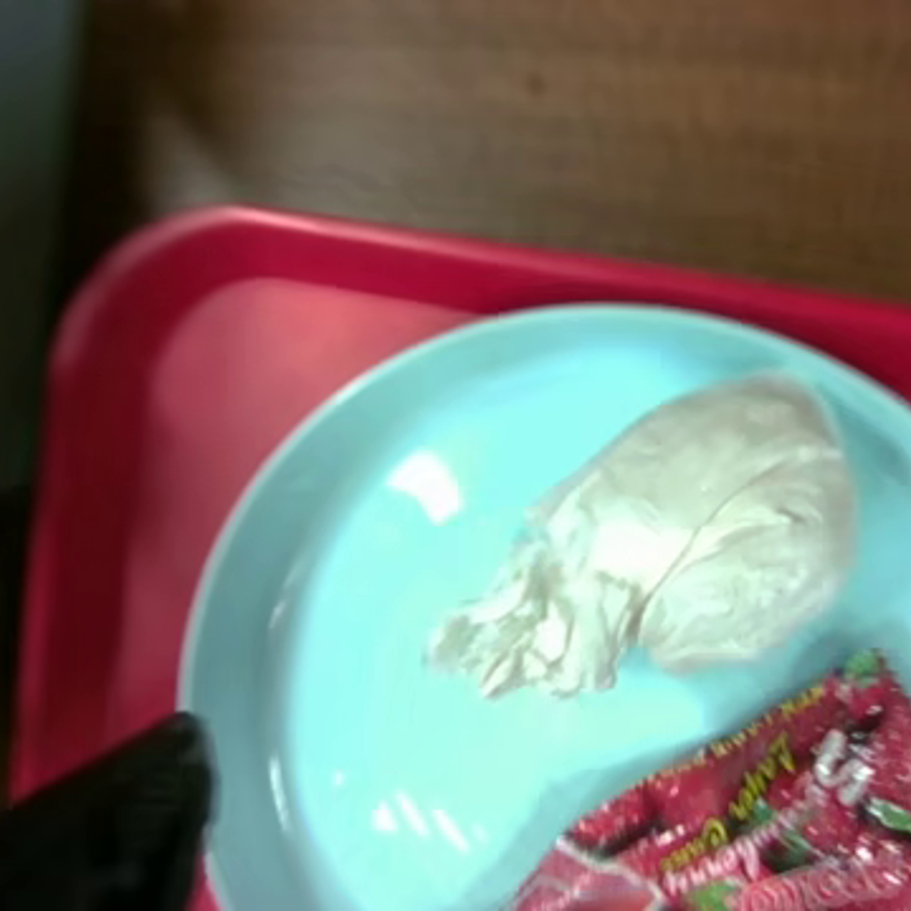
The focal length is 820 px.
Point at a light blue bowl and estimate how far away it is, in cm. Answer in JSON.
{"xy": [408, 785], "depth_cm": 18.5}
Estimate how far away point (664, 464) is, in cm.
15.5
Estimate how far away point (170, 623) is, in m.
0.199
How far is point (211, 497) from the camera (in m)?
0.194
